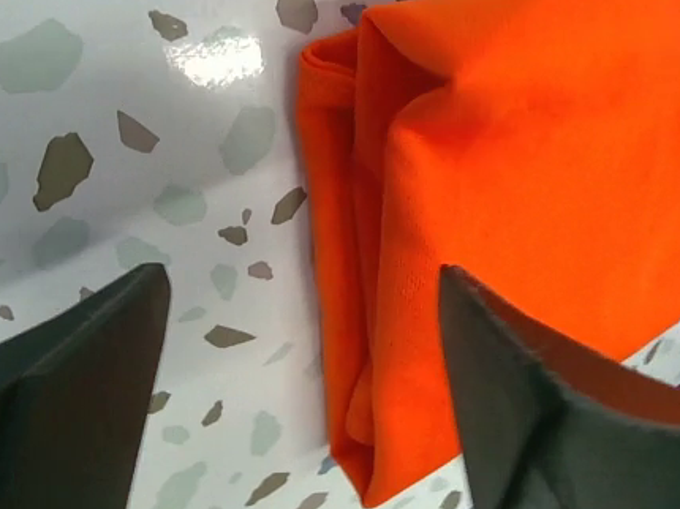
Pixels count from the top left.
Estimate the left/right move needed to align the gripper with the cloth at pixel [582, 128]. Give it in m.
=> Estimate: 0.084 meters right.
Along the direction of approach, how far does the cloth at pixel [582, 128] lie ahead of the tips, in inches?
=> 2.1 inches along the approach axis.
